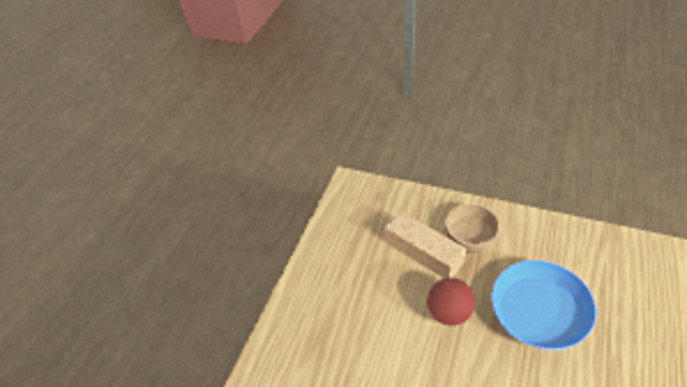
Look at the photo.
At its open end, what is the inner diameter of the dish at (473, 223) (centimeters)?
4.9 cm
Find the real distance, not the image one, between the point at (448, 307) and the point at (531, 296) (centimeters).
9.2 cm
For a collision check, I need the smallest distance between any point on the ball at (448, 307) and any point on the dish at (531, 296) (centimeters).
1.6 cm
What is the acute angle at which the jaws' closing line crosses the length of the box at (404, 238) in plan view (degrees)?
38°
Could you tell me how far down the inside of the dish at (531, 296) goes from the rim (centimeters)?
1.5 cm
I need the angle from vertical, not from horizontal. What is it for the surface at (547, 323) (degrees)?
90°
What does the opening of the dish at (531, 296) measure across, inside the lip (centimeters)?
8.7 cm
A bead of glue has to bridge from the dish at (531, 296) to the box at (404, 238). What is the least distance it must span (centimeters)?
3.9 cm
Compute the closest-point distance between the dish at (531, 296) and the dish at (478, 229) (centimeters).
3.2 cm
